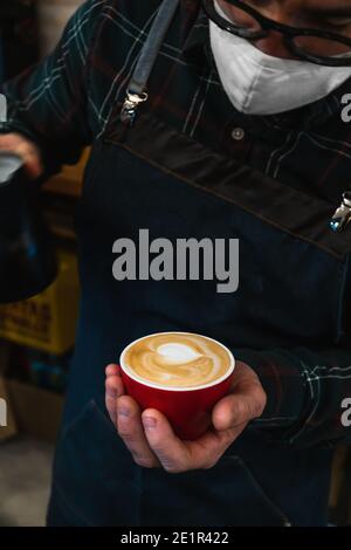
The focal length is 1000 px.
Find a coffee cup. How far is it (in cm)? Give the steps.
Pixel: (178, 377)
Opposite edges: (123, 350), (220, 398)
Apparent size = √((220 - 123)² + (398 - 350)²) = 108 px
Actual size ≈ 9.3 cm
Distance from the camera = focal length · actual size / apparent size = 1000 · 9.3 / 108 = 86.1 cm
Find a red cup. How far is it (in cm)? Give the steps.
Pixel: (179, 398)
Opposite edges: (123, 380), (213, 405)
Apparent size = √((213 - 123)² + (405 - 380)²) = 93 px
Actual size ≈ 7.9 cm
Distance from the camera = focal length · actual size / apparent size = 1000 · 7.9 / 93 = 84.9 cm
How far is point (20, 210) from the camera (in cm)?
93.8
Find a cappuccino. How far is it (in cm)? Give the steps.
Pixel: (178, 359)
Opposite edges: (122, 357), (233, 362)
Apparent size = √((233 - 122)² + (362 - 357)²) = 111 px
Actual size ≈ 9.7 cm
Distance from the camera = focal length · actual size / apparent size = 1000 · 9.7 / 111 = 87.4 cm
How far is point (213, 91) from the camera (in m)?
1.04
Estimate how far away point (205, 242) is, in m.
1.04
